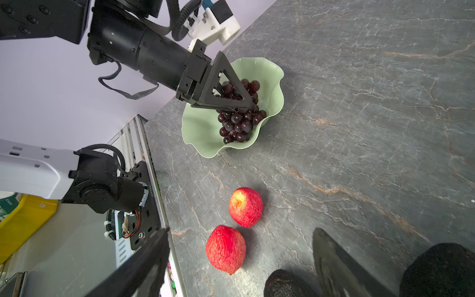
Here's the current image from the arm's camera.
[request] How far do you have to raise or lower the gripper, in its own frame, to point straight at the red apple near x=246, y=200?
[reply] Down 90 mm
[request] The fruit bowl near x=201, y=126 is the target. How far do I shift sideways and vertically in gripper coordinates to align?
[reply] Left 83 mm and down 55 mm
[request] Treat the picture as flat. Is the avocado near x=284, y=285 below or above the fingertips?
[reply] Below
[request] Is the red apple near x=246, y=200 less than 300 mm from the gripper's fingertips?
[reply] Yes
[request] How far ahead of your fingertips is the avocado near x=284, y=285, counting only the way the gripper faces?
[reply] 35 mm
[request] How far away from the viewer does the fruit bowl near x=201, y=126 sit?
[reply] 387 mm
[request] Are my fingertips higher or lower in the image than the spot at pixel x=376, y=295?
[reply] Higher
